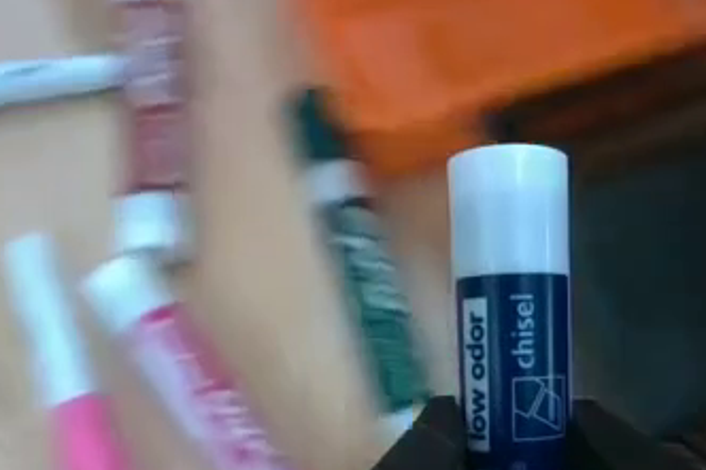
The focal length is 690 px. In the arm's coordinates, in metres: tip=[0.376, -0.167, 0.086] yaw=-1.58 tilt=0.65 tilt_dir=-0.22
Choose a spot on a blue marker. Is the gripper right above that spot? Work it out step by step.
Blue marker: at (511, 177)
Spot straight below the gripper: (515, 421)
Offset right in the image: about -0.006 m
Offset up in the image: about 0.029 m
Image right, in the arm's axes = (cos(yaw), sin(yaw)) = (cos(-1.58), sin(-1.58)) = (-0.009, -1.000)
Image up, in the arm's axes = (-sin(yaw), cos(yaw)) = (1.000, -0.009)
Move = offset right * image right + offset up * image up = -0.006 * (-0.009, -1.000) + 0.029 * (1.000, -0.009) = (0.029, 0.006) m
Goal = tip + move = (0.376, -0.167) + (0.029, 0.006) = (0.405, -0.161) m
Distance to move = sqrt(0.029^2 + 0.006^2) = 0.030 m
Lined up (within 0.02 m)? 0.030 >= 0.02, so no
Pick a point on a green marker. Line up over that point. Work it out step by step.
Green marker: at (377, 303)
Spot straight below the gripper: (515, 421)
Offset right in the image: about -0.017 m
Offset up in the image: about 0.041 m
Image right, in the arm's axes = (cos(yaw), sin(yaw)) = (cos(-1.58), sin(-1.58)) = (-0.009, -1.000)
Image up, in the arm's axes = (-sin(yaw), cos(yaw)) = (1.000, -0.009)
Move = offset right * image right + offset up * image up = -0.017 * (-0.009, -1.000) + 0.041 * (1.000, -0.009) = (0.041, 0.017) m
Goal = tip + move = (0.376, -0.167) + (0.041, 0.017) = (0.417, -0.150) m
Distance to move = sqrt(0.041^2 + 0.017^2) = 0.044 m
Already lined up (within 0.02 m)? 0.044 >= 0.02, so no
